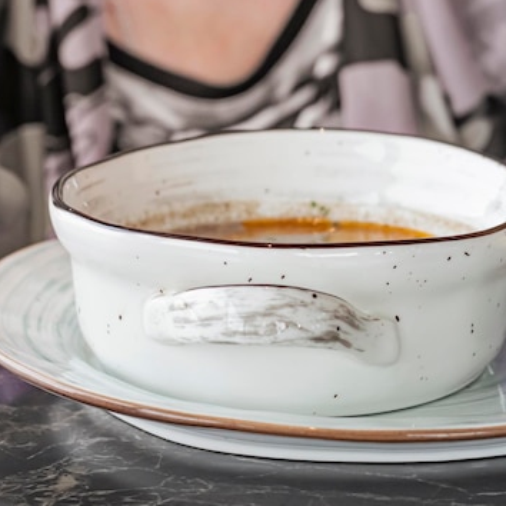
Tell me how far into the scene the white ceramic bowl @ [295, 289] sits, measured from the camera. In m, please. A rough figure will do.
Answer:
0.50 metres.
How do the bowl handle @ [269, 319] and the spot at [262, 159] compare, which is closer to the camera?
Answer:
The bowl handle @ [269, 319].
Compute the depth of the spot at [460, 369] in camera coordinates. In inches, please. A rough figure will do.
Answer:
21 inches.
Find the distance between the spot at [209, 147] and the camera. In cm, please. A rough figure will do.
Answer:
63 centimetres.
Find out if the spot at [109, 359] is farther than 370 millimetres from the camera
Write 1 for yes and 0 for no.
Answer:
1
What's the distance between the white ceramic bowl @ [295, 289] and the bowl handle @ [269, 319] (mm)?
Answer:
10 millimetres.
